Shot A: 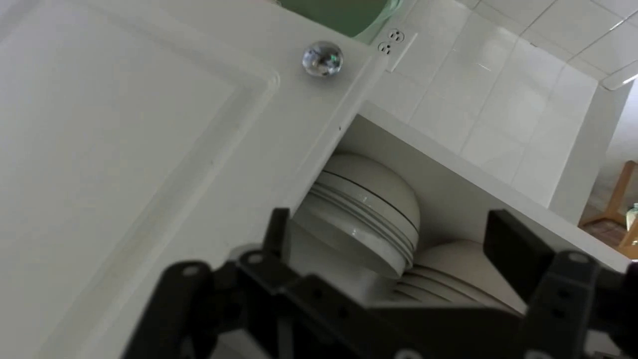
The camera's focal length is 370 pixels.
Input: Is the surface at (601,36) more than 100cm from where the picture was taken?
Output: no
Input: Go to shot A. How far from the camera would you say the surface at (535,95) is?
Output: 76cm
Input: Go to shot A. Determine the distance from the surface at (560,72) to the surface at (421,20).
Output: 32cm
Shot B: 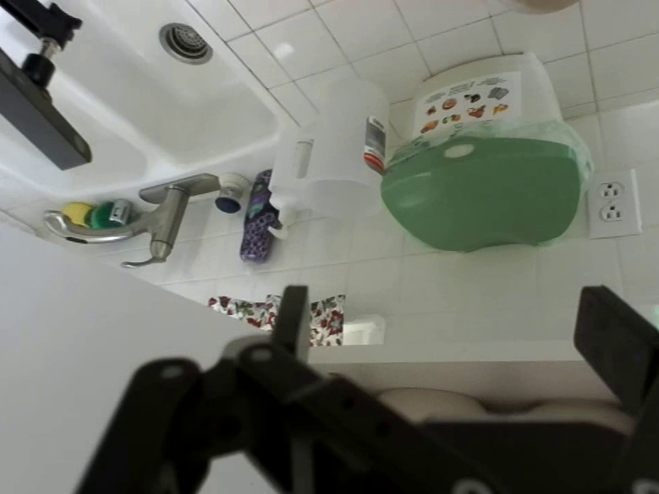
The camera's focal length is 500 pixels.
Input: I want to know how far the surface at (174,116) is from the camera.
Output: 123cm
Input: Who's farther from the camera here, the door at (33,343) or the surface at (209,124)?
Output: the surface at (209,124)
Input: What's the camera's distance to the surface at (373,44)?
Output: 78cm
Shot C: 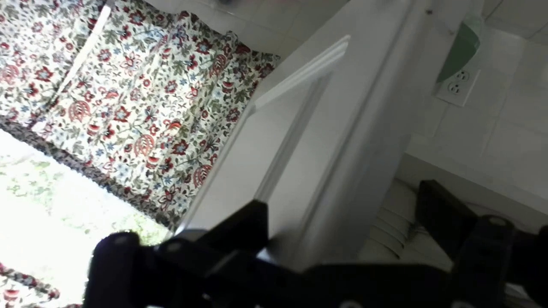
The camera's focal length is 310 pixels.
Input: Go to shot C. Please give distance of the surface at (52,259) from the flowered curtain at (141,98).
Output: 47cm
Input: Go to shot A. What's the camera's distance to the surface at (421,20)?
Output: 77cm
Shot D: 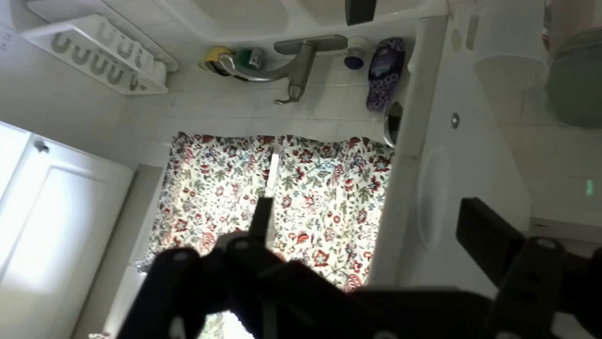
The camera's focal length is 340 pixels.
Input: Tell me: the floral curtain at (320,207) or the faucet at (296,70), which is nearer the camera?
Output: the floral curtain
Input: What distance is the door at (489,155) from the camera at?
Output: 27cm
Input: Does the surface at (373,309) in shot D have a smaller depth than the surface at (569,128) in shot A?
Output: yes
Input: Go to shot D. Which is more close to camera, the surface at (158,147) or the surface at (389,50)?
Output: the surface at (389,50)
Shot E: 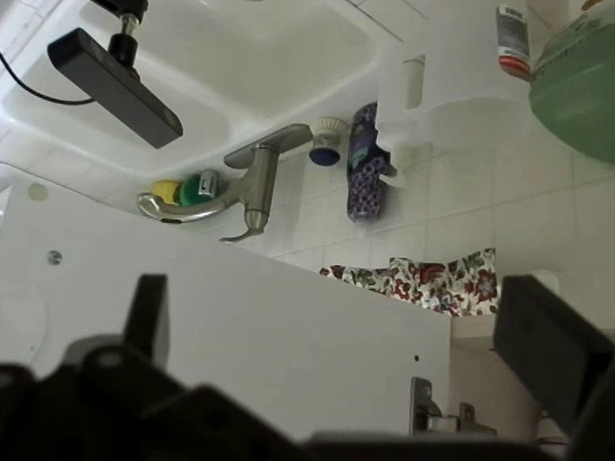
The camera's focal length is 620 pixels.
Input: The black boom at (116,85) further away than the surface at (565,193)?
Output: no
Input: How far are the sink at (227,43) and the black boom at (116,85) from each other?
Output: 76cm
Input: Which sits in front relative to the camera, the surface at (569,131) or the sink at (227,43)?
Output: the surface at (569,131)
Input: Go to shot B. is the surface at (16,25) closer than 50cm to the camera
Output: no
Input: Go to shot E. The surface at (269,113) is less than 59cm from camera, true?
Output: no
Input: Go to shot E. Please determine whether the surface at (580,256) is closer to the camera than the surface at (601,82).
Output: no
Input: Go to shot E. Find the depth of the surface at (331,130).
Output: 120cm
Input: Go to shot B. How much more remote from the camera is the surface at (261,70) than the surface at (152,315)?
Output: 44cm
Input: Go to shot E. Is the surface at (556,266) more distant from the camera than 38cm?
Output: yes
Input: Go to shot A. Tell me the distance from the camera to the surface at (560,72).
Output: 78cm
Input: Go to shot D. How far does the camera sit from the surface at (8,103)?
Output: 130cm
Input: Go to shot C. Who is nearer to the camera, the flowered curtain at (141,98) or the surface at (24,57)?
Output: the flowered curtain at (141,98)
